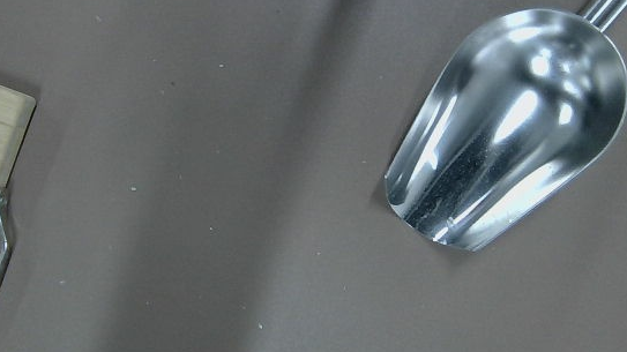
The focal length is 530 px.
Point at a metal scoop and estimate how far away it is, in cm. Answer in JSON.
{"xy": [527, 104], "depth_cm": 30.4}
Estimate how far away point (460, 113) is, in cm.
31.0
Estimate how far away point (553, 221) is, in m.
0.330
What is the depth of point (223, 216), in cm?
33.7
